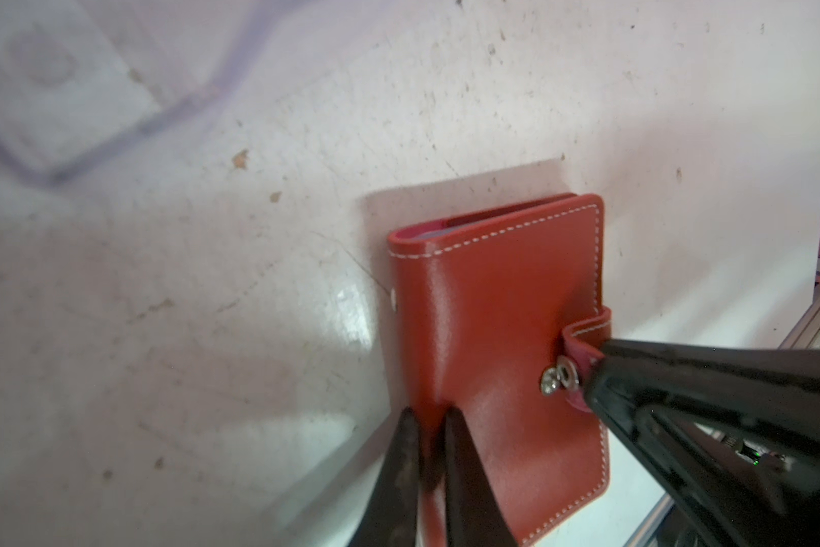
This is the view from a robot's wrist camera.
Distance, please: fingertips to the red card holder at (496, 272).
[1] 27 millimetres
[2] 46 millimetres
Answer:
2
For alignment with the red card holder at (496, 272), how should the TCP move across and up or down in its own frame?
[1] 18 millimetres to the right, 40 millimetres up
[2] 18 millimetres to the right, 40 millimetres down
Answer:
1
